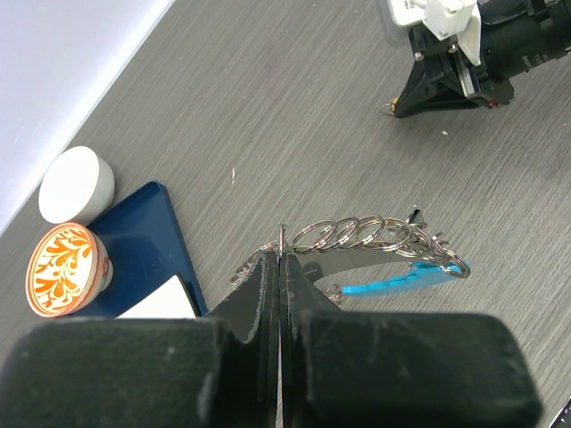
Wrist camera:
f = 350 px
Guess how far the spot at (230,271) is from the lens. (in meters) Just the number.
0.390
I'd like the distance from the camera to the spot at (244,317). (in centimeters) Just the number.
7.8
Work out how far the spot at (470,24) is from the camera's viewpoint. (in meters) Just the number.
0.202
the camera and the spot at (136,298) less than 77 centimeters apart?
yes
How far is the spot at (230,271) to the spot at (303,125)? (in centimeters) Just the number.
18.8
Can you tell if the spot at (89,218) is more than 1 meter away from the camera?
no
